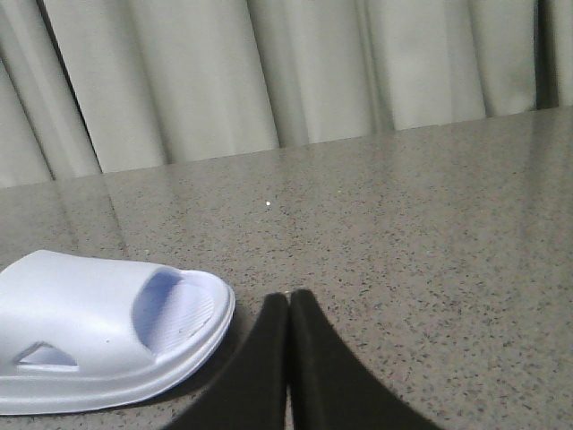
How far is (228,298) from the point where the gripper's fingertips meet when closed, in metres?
0.136

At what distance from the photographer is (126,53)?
59.3 centimetres

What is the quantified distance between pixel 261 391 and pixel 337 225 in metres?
0.306

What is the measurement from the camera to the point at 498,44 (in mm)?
597

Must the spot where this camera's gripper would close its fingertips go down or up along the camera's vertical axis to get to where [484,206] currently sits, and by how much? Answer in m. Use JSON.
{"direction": "up", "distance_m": 0.031}

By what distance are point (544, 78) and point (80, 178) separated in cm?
68.3

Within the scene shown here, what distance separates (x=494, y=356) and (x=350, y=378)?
0.566ft

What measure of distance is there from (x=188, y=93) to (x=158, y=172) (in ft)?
0.394

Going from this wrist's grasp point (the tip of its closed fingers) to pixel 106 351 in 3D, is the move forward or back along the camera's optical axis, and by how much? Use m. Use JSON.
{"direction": "forward", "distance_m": 0.098}

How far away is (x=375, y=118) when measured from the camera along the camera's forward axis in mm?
638

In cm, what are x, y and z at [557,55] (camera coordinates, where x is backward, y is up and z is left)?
(-60.6, 20.6, -36.7)

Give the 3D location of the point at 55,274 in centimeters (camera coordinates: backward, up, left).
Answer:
(-24.9, -3.9, 13.2)

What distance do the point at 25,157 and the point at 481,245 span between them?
624mm

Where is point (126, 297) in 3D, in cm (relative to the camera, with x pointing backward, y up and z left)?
(-23.7, -4.9, 8.8)

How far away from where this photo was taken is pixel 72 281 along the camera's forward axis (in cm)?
24.5

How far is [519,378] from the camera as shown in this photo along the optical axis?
0.660 ft

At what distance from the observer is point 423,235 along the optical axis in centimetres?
33.6

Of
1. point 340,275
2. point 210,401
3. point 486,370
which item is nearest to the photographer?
point 210,401

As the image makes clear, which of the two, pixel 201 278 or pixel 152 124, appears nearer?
pixel 201 278

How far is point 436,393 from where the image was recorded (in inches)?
7.89

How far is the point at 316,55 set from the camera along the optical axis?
589mm

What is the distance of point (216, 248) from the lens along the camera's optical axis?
1.211ft

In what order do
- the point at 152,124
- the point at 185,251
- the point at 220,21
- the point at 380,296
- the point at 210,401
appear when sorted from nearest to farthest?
1. the point at 210,401
2. the point at 380,296
3. the point at 185,251
4. the point at 220,21
5. the point at 152,124

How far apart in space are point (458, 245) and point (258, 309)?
0.489ft

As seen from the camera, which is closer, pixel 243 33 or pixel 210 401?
pixel 210 401

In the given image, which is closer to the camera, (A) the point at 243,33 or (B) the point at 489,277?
(B) the point at 489,277

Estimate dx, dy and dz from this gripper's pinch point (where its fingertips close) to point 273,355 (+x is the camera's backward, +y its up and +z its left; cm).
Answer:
(3.4, 0.4, 0.4)
